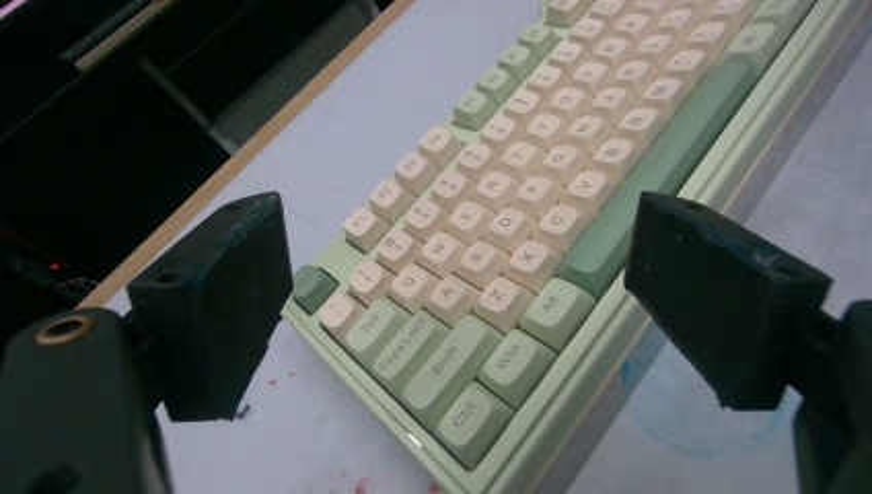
- If this picture were rotated 90 degrees counterclockwise, which of the Ctrl key at pixel (476, 416) or the green space bar would be further left? Format: JSON
- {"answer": "the green space bar"}
- In which direction, right or left, would the green space bar travel across the frame if it were brought toward the middle? Format: JSON
- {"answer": "left"}
